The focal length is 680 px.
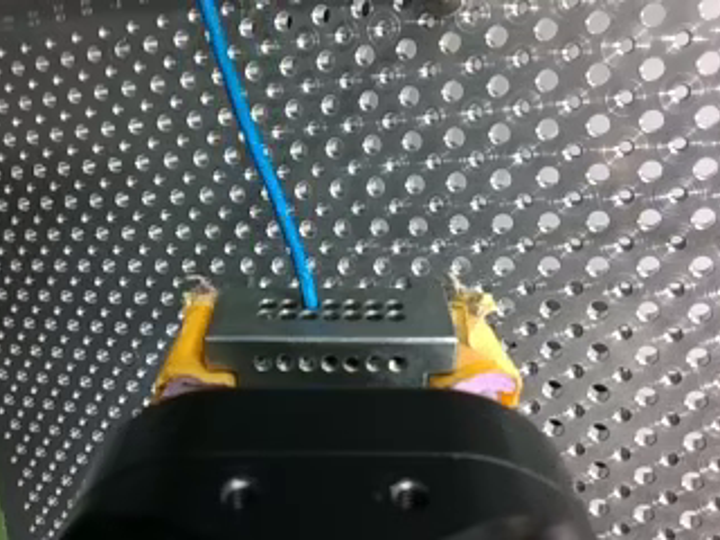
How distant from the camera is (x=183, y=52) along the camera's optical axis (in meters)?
0.358

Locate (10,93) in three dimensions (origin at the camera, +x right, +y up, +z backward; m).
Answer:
(-0.214, 0.108, -0.411)

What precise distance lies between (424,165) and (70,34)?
0.726ft

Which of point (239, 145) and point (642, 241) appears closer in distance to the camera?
point (642, 241)

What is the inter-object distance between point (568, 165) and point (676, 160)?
41mm

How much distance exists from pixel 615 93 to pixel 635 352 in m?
0.112

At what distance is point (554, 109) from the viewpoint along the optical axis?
0.960ft

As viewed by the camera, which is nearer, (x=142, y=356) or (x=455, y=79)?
(x=455, y=79)

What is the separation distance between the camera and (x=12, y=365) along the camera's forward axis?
47.5 centimetres

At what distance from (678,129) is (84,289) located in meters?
0.346

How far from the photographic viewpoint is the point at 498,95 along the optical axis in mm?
300

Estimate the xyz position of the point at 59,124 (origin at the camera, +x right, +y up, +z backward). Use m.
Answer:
(-0.179, 0.087, -0.402)

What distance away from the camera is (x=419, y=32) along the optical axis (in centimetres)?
30.6

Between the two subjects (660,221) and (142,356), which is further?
(142,356)

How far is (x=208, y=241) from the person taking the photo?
15.04 inches

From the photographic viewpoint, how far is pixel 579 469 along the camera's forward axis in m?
0.330

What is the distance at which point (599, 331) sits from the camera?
0.310 metres

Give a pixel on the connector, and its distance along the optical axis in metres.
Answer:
(327, 349), 0.108 metres
